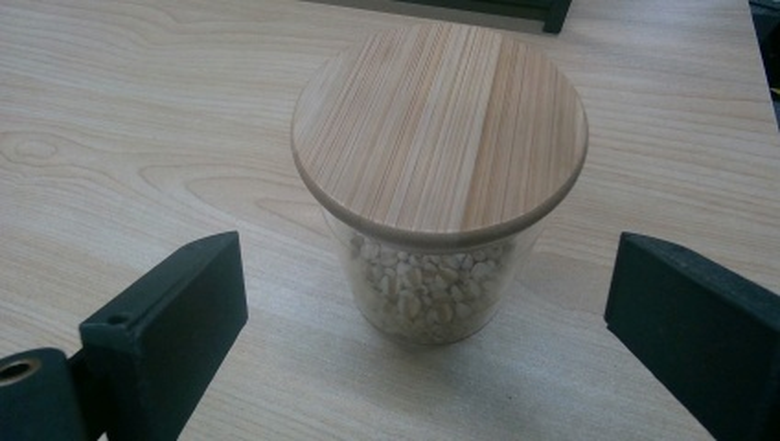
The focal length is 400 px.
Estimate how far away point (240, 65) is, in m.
0.234
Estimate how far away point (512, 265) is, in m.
0.104
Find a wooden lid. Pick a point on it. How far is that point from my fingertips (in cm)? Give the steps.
Where the fingertips would meet: pixel (421, 244), depth: about 11.2 cm
Wooden lid: pixel (440, 124), depth: about 8.8 cm
Forward = object depth - fingertip depth = 8.8 - 11.2 = -2.4 cm
Right of the fingertips: about 0.2 cm
Down from the fingertips: about -2.8 cm
Straight-line distance = sqrt(forward^2 + right^2 + down^2) = sqrt((-2.4)^2 + 0.2^2 + (-2.8)^2) = 3.7 cm
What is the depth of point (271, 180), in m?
0.189
